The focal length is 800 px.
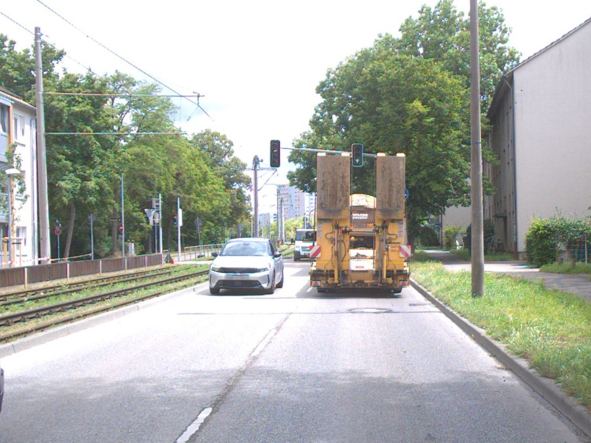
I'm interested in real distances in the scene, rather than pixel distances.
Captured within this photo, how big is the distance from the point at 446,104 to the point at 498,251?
1202cm

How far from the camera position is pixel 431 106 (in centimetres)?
3931

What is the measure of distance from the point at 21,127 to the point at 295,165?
16.2 meters

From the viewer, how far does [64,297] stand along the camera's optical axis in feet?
74.2

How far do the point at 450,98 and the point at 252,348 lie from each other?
30.4 metres

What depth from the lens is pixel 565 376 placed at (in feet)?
23.4

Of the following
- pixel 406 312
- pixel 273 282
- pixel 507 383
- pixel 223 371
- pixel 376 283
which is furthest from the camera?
pixel 273 282

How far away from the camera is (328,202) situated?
19.6m

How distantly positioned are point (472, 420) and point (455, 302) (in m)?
9.43

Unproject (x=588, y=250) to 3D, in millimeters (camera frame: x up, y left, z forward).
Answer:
(-1221, -13066, 34555)

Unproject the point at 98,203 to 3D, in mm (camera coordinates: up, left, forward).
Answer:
(946, 10949, 45941)

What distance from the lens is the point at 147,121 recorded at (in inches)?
2702

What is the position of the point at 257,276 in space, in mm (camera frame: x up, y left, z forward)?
(-1395, 988, 21329)

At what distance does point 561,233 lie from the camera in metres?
35.0

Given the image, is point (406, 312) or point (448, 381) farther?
point (406, 312)

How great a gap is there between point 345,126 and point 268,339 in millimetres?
39904

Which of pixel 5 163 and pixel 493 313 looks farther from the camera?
pixel 5 163

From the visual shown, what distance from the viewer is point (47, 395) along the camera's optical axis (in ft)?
26.4

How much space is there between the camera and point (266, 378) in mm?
8595

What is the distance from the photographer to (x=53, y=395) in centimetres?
794

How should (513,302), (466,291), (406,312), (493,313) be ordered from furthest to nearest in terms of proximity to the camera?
(466,291) > (406,312) > (513,302) > (493,313)

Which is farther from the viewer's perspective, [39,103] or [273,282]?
[39,103]

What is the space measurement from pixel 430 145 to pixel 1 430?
118ft
